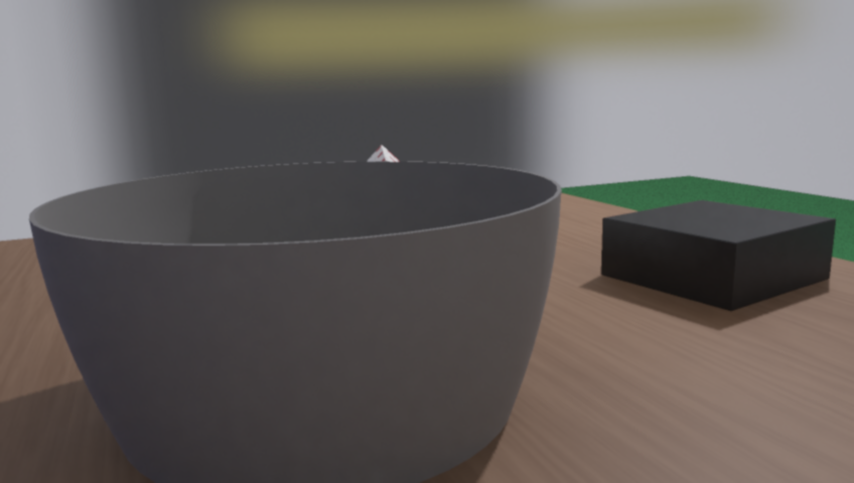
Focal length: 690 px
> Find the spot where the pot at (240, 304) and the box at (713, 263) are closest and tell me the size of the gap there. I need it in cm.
~17.1 centimeters
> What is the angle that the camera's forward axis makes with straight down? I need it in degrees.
~77 deg
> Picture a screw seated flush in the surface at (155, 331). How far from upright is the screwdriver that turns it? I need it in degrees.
~82 deg
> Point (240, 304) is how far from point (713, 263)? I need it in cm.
~37.2 centimeters
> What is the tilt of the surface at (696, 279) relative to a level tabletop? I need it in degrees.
~90 deg
